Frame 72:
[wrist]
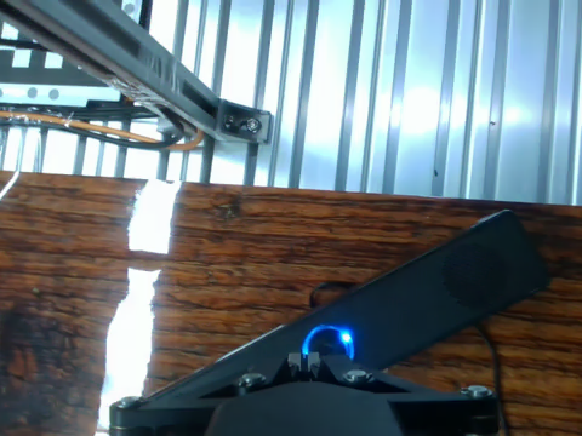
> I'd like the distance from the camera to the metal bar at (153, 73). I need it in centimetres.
I'd estimate 33.1 cm.
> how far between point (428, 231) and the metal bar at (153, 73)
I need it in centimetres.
About 24.0 cm, straight-line.
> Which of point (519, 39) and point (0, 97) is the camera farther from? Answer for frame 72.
Point (0, 97) is deeper.
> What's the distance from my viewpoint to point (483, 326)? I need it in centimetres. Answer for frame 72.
I'd say 42.0 cm.
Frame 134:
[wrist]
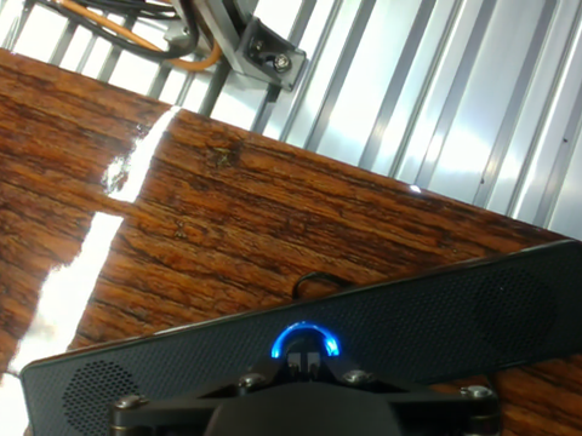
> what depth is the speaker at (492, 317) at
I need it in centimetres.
About 28.7 cm.
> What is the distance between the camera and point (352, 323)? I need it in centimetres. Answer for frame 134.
Roughly 29.4 cm.
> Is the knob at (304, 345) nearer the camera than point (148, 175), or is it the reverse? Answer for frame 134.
the knob at (304, 345)
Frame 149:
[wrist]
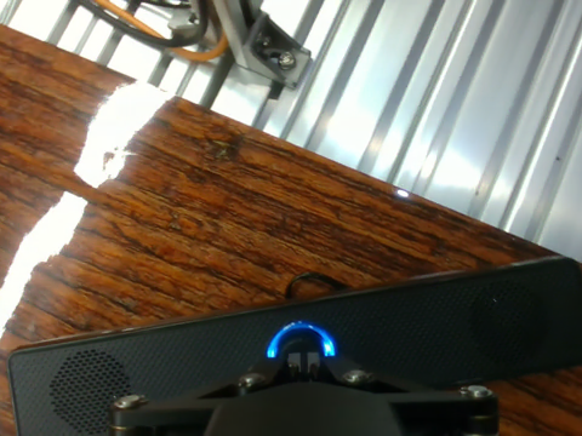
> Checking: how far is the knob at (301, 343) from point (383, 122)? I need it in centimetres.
About 16.9 cm, straight-line.
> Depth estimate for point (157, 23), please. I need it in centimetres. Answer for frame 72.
Roughly 50.5 cm from the viewpoint.
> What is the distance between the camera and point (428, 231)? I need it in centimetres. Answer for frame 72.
Somewhere near 43.6 cm.
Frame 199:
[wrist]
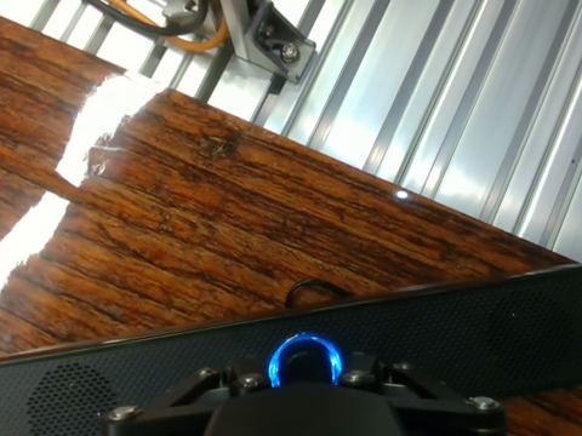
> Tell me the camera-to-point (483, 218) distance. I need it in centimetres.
Looks like 34.2 cm.
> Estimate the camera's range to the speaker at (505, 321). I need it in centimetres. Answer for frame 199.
Its depth is about 27.2 cm.
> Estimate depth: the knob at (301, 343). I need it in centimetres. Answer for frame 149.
That's 29.1 cm.
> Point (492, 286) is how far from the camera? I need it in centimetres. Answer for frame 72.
Its depth is about 36.7 cm.
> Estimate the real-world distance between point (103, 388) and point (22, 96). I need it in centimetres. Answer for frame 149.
Approximately 21.7 cm.
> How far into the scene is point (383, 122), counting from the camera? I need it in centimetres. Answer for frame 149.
Depth: 37.7 cm.
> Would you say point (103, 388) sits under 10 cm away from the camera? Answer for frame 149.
Nope.
